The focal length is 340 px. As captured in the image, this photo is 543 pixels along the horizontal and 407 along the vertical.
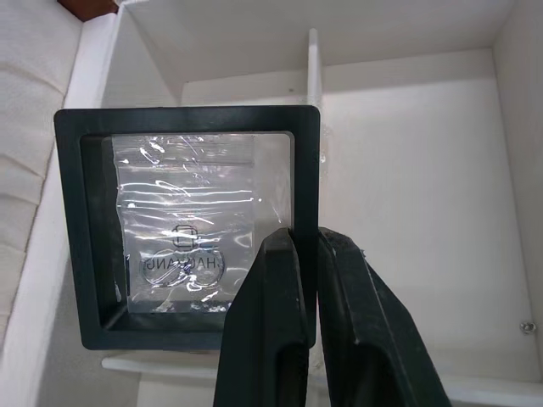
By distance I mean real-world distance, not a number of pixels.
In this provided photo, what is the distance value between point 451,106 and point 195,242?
12.3 centimetres

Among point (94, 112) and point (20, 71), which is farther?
point (20, 71)

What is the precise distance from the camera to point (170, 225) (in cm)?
10.1

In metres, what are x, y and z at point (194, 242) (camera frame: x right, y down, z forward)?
(-0.023, 0.012, 0.102)

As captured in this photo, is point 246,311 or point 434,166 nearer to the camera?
point 246,311

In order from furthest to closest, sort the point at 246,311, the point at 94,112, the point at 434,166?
1. the point at 434,166
2. the point at 94,112
3. the point at 246,311

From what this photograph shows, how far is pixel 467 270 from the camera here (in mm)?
125

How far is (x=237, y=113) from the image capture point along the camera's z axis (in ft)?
0.288

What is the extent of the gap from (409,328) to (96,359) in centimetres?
11.1

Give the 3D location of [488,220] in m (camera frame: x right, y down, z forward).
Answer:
(0.084, 0.007, 0.128)

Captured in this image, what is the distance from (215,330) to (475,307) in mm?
93

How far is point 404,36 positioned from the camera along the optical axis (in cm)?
14.2

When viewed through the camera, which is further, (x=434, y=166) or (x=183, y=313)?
(x=434, y=166)

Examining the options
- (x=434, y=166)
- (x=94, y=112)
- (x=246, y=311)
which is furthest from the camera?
(x=434, y=166)

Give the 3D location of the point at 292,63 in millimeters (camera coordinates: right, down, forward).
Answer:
(10, -68, 164)

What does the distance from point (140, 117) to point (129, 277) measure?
0.048 meters

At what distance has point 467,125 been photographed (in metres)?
0.141

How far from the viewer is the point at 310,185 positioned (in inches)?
3.58

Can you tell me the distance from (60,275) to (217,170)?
6.5 centimetres

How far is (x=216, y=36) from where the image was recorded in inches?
6.02

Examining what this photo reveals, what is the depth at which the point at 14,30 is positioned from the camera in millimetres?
125

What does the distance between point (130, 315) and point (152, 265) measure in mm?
17

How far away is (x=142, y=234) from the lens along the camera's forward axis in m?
0.101
